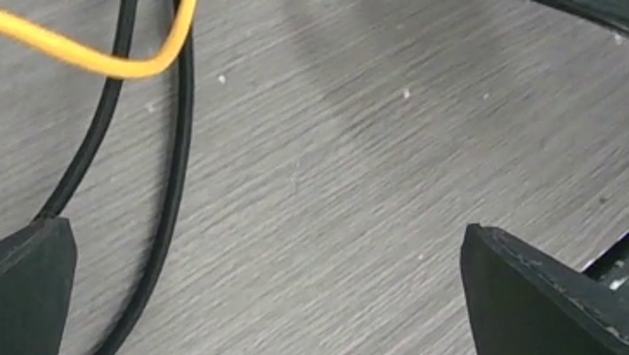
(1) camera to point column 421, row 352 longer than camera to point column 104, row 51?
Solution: yes
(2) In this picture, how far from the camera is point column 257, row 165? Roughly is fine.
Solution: ~32 centimeters
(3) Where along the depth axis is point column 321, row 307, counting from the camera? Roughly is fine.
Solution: ~33 centimeters
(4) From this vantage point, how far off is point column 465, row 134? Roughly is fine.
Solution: ~38 centimeters
